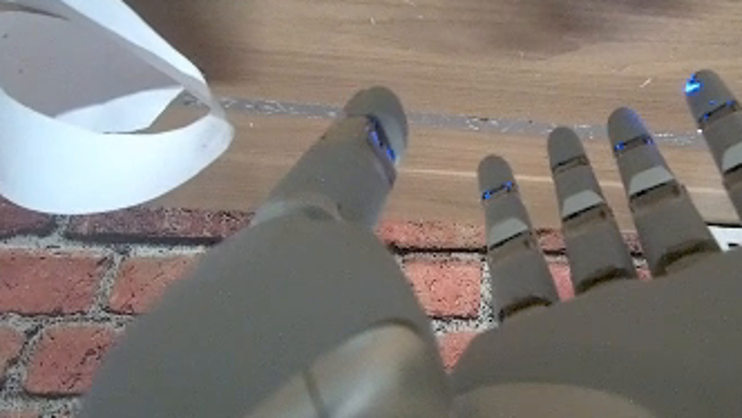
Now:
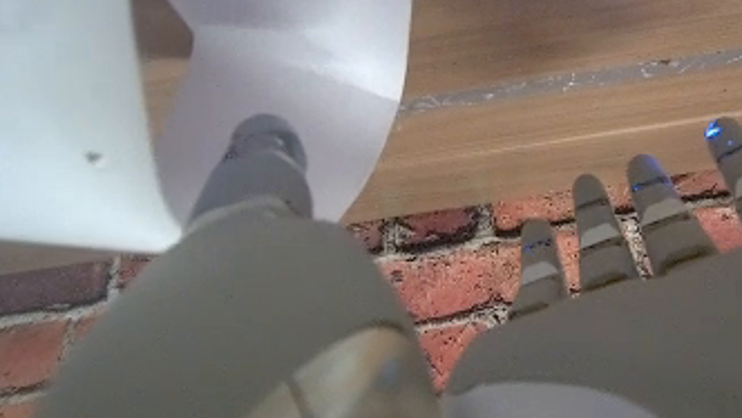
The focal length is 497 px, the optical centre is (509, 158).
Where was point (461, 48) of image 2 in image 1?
[295, 66]
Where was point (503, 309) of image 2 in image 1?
hidden
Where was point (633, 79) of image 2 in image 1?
[461, 128]
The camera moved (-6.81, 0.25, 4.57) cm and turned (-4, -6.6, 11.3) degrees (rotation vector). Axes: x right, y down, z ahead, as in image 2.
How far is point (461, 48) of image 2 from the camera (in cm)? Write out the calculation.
Match in image 1: (295, 66)
Lens distortion: small, but non-square pixels can throw off triangulation
Depth ≈ 22.1 cm
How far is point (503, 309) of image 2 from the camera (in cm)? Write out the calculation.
Match in image 1: hidden, so can't triangulate
Depth ≈ 49.4 cm
